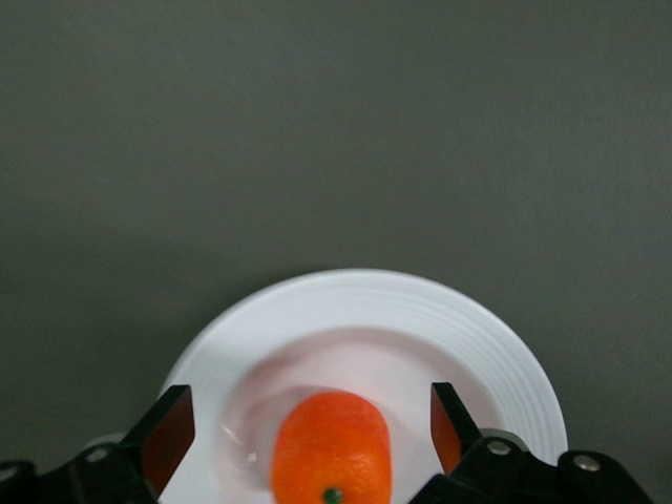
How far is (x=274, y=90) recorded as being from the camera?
220 mm

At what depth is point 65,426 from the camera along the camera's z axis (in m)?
0.249

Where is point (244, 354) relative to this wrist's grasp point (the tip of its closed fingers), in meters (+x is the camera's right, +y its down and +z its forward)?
(-0.038, -0.012, 0.043)

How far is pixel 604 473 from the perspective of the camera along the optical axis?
9.3cm

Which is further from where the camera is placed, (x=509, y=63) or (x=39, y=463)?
(x=39, y=463)

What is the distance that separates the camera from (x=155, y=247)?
0.763ft

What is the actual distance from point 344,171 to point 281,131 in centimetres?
4.1

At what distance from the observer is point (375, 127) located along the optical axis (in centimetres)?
22.1

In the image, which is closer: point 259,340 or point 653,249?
point 259,340

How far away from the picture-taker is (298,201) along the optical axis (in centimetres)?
22.8

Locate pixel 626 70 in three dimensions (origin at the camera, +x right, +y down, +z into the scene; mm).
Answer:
(153, -99, 215)

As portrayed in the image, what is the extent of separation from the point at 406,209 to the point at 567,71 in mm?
112

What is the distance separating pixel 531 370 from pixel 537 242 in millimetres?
71

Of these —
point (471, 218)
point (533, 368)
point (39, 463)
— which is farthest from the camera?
point (39, 463)

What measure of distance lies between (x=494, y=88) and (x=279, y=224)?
138mm

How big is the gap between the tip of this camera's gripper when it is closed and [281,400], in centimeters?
7.4

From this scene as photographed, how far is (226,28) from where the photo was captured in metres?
0.216

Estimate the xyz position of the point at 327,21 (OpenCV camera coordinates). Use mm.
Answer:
(-6, -125, 214)

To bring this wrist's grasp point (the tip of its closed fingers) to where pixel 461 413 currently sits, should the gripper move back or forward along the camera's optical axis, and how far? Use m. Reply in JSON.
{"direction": "back", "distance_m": 0.039}

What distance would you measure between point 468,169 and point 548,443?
0.495ft

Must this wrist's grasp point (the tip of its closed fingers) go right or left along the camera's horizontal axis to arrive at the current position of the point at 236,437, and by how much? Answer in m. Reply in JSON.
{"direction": "left", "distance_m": 0.047}

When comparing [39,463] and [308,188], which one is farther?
[39,463]

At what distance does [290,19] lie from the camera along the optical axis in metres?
0.214

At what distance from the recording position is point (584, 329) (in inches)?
9.24

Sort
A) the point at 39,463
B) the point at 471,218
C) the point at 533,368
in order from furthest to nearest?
the point at 39,463 > the point at 471,218 > the point at 533,368

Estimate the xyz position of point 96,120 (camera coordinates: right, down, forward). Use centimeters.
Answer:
(-13.5, -7.5, 22.3)

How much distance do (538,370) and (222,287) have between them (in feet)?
0.575
